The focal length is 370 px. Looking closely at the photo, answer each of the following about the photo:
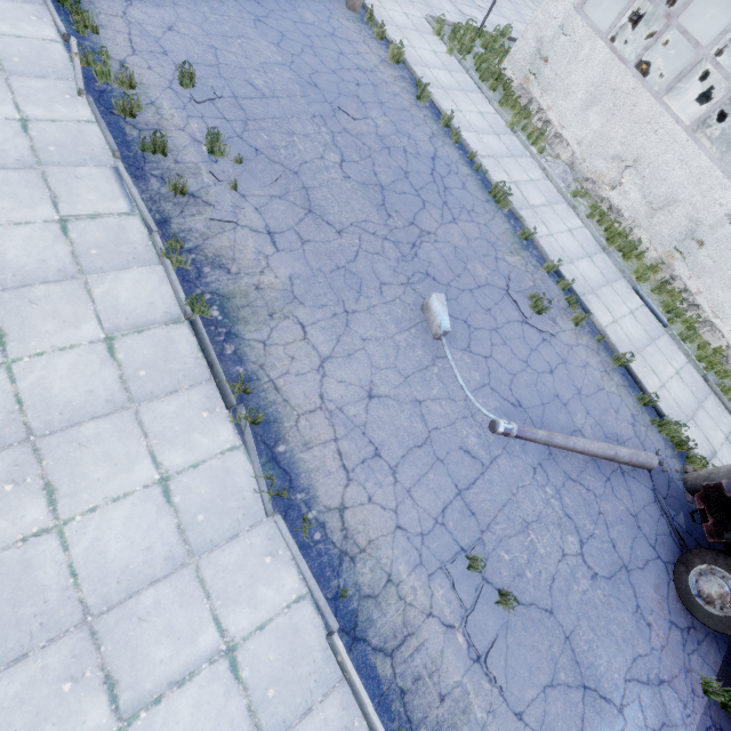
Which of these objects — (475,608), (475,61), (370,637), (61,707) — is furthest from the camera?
(475,61)

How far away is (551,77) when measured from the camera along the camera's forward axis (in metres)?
12.6

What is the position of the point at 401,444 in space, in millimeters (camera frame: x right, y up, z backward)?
(571, -1259, -5797)

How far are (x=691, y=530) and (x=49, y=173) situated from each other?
1316 cm

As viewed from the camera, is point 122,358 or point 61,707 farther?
point 122,358

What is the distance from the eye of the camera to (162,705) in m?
3.58

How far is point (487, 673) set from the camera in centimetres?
487

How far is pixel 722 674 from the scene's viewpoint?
635cm

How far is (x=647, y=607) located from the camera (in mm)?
6328

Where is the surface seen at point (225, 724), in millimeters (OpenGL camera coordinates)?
(-1415, -3634, -3697)

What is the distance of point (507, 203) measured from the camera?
32.4 ft

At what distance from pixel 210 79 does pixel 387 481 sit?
879 centimetres

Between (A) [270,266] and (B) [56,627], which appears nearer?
(B) [56,627]

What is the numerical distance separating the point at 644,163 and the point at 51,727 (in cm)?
1692

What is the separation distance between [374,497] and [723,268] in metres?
12.6

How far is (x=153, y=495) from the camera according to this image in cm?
427

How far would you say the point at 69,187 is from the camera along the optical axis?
5.39 metres

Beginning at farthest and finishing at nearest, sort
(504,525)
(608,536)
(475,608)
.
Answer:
(608,536), (504,525), (475,608)

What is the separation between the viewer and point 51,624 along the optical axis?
352 centimetres

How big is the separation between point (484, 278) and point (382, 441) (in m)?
4.91

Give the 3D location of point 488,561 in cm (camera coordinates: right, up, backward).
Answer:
(186, -297, -554)

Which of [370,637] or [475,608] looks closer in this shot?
[370,637]

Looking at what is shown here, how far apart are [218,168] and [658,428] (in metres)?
11.0
